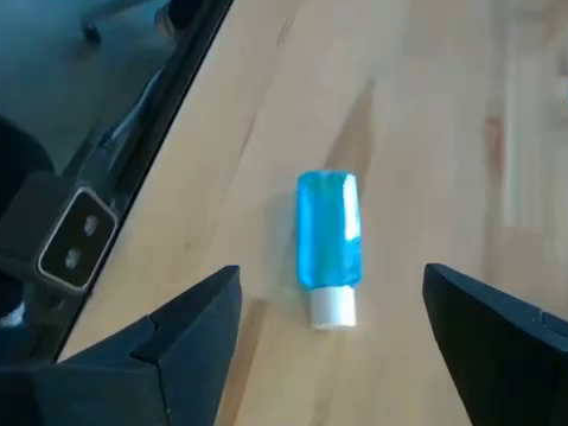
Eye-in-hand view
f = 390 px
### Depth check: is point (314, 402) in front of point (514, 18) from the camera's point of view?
Yes.

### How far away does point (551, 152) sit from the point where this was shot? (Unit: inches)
10.7in.

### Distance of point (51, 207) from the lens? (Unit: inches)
6.7in.

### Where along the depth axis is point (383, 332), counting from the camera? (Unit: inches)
8.4in.

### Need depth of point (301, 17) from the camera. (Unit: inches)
12.0in.

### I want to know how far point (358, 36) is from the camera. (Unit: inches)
11.9in.

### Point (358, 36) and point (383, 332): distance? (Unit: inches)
8.9in.

